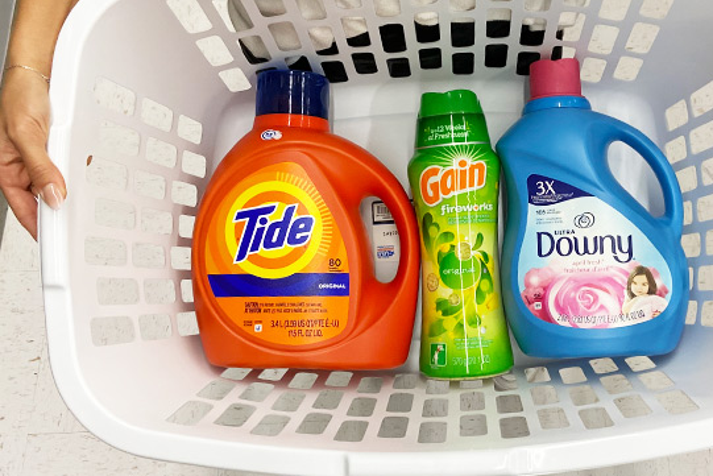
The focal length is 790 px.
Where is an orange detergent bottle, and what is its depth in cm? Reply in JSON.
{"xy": [301, 244], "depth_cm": 72.1}
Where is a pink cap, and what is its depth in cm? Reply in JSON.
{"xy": [554, 78], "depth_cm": 74.7}
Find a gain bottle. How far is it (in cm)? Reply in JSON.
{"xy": [457, 240], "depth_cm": 74.0}
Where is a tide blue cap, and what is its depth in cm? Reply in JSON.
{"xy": [293, 92], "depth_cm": 74.3}
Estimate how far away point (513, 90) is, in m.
0.816
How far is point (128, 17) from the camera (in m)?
0.666
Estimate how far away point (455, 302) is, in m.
0.738
